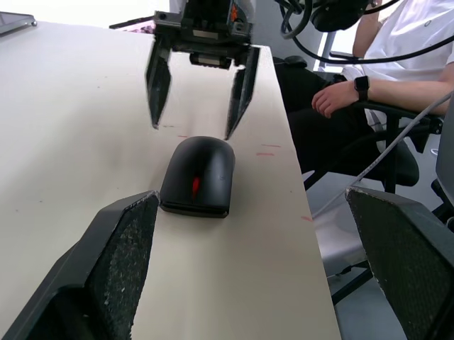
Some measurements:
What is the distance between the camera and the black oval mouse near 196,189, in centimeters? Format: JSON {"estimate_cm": 22.6}
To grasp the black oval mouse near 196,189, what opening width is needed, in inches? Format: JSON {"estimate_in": 2.2}
